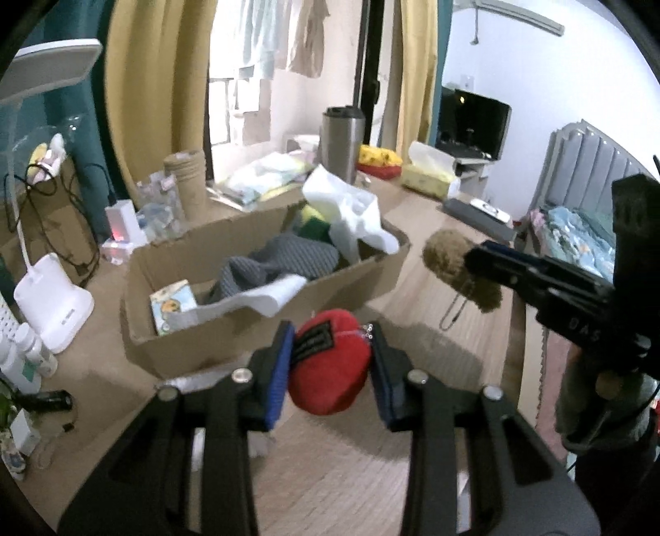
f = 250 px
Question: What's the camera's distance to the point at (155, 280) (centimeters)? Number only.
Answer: 22.7

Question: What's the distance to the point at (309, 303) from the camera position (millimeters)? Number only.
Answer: 198

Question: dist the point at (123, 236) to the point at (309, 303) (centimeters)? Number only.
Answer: 30.1

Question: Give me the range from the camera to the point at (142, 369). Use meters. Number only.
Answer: 0.174

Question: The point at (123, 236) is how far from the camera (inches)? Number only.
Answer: 10.9

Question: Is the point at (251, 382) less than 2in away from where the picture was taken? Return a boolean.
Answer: false

